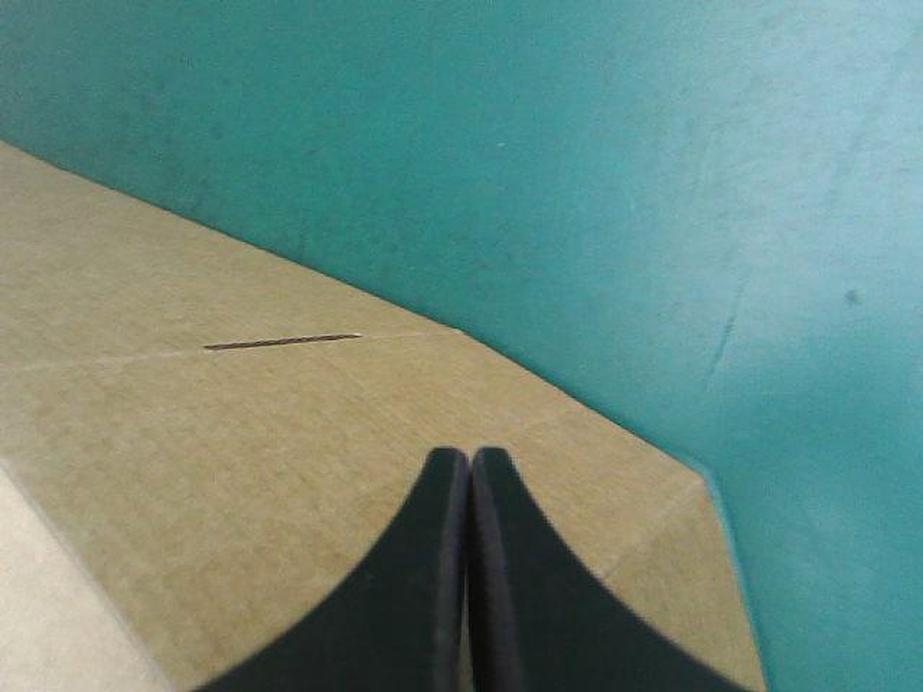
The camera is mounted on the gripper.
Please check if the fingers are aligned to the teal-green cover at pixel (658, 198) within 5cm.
no
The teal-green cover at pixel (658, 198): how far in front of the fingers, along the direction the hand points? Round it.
14cm
